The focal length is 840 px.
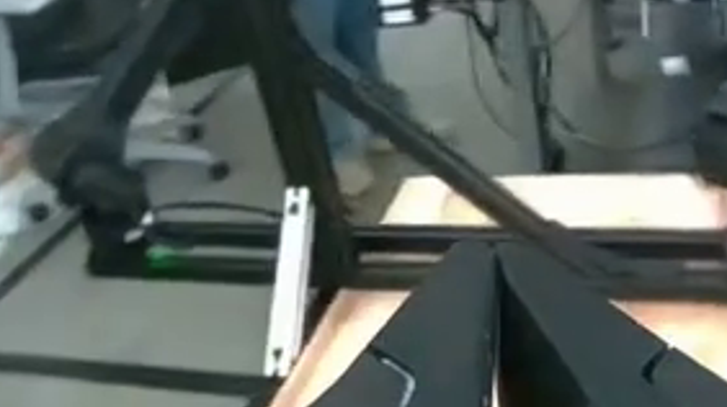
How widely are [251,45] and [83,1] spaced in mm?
2420

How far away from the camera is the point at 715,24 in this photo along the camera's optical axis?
247.1 cm

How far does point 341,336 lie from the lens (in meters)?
0.71

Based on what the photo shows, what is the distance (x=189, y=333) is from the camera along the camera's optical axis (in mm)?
2198

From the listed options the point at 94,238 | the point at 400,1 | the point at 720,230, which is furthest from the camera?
the point at 400,1

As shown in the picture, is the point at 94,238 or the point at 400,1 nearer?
the point at 94,238

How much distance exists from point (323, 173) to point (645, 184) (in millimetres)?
309

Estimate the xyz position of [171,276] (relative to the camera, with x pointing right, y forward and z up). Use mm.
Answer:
(-186, 846, -70)

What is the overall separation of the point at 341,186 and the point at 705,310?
0.31m

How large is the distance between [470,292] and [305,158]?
2.010 ft

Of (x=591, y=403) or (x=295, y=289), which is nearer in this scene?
(x=591, y=403)

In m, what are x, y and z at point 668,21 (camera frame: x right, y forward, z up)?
(0.969, 2.568, 0.576)

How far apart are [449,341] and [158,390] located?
2.06 metres

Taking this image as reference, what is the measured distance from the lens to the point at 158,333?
2228 mm

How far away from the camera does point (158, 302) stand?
7.737 ft

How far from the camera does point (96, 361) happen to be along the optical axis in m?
2.19

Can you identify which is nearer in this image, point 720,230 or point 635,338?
point 635,338

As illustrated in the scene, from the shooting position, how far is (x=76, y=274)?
258.4cm

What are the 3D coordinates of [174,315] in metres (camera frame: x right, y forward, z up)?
(-0.492, 2.281, -0.290)

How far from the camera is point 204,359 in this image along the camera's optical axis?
210.1 cm

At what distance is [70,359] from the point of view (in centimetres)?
221.9

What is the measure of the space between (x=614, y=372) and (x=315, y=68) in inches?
23.38

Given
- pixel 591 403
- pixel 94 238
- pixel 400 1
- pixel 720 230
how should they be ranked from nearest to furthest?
pixel 591 403 → pixel 720 230 → pixel 94 238 → pixel 400 1
